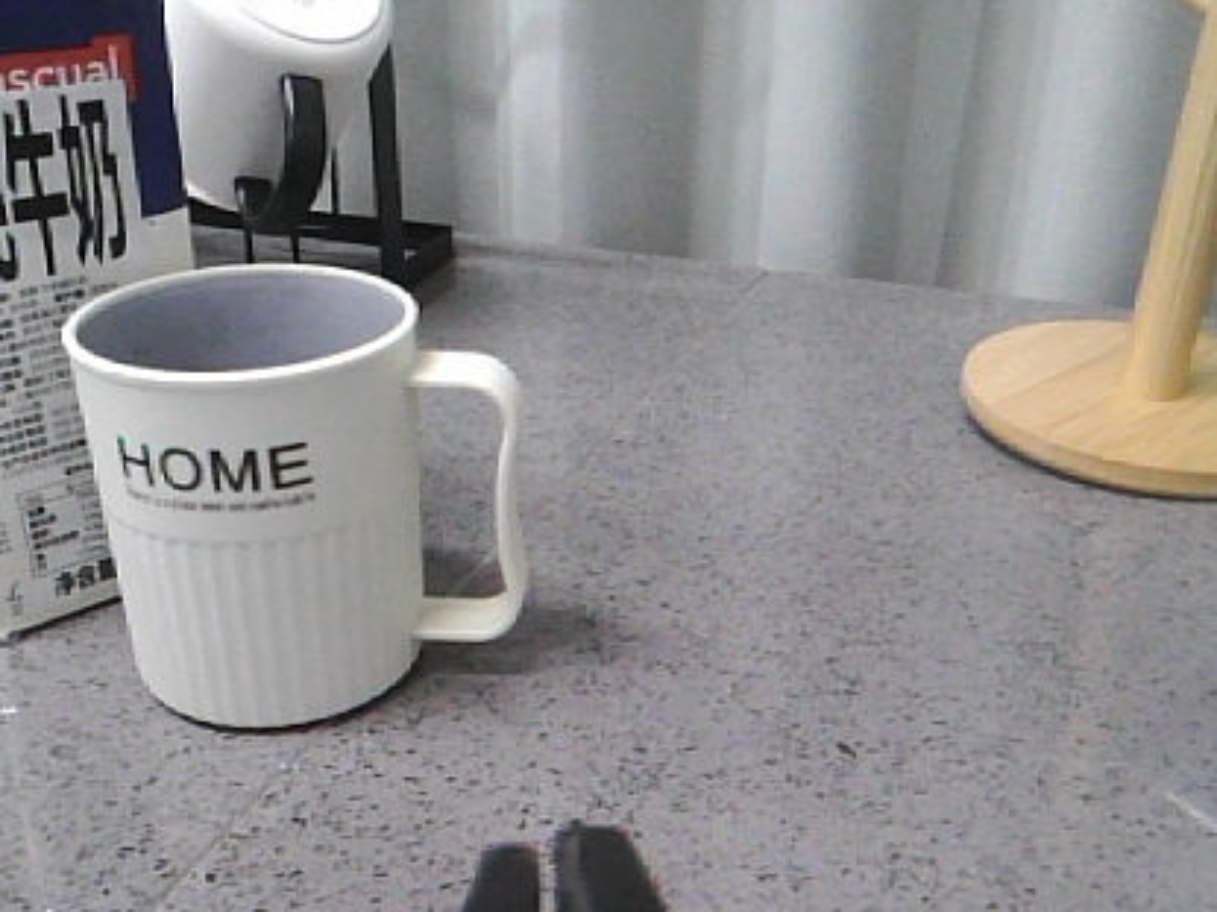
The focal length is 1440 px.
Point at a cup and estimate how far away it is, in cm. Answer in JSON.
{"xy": [241, 391], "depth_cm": 31.2}
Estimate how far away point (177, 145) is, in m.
0.37
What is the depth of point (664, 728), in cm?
36.3
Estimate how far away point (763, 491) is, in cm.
48.1
